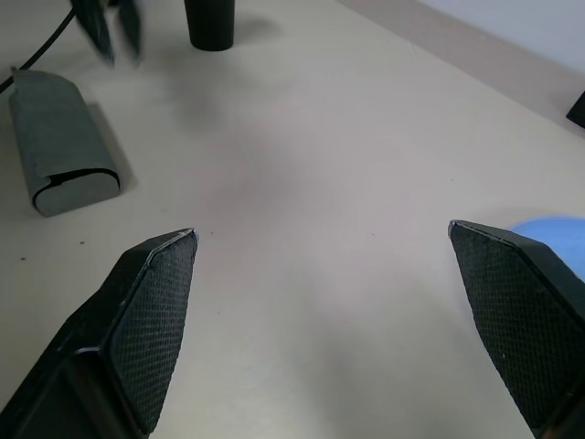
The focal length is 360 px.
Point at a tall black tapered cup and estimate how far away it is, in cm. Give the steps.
Position in the image: (208, 21)
Edge pixels: (188, 26), (234, 26)
Size in the image = 234 − 188 = 46 px
True size ≈ 6.4 cm
Distance = focal length × true size ÷ size in the image = 360 × 6.4 ÷ 46 = 50.1 cm
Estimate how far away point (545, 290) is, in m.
0.064
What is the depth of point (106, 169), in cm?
28.0
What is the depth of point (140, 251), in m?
0.076
